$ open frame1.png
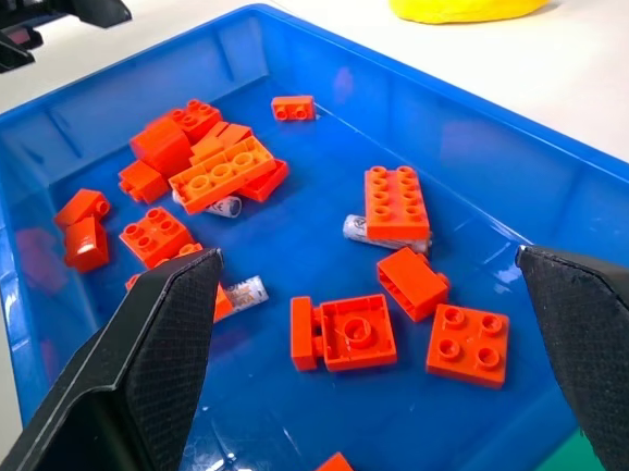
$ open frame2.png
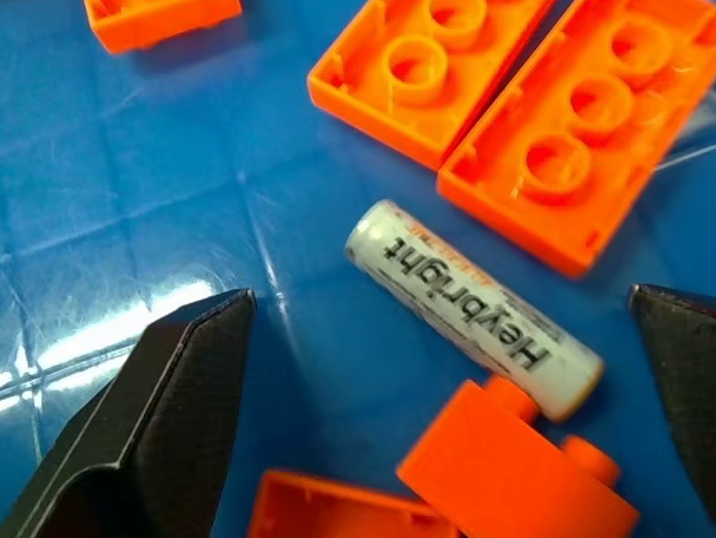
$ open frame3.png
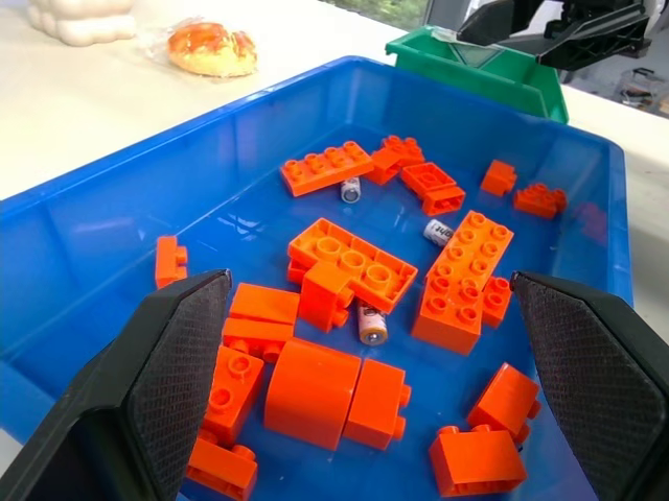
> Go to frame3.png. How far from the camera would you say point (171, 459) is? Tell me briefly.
Approximately 2.6 inches.
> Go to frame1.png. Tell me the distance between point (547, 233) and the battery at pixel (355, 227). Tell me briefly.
Around 3.7 inches, point to point.
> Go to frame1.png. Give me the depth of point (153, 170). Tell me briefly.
Close to 11.5 inches.
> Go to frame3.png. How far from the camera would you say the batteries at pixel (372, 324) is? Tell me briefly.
7.9 inches.
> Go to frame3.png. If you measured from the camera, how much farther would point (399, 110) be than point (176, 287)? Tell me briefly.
About 11.0 inches.
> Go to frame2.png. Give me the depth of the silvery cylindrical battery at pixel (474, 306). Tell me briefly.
Close to 3.7 inches.
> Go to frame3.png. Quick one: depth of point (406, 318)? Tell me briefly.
The camera is 8.8 inches from point (406, 318).
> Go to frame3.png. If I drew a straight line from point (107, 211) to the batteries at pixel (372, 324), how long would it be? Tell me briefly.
Around 5.4 inches, point to point.
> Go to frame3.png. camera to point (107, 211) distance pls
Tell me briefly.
It's roughly 7.6 inches from the lens.
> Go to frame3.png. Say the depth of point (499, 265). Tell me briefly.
Point (499, 265) sits about 10.6 inches away.
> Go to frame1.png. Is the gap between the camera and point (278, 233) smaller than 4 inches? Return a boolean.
false
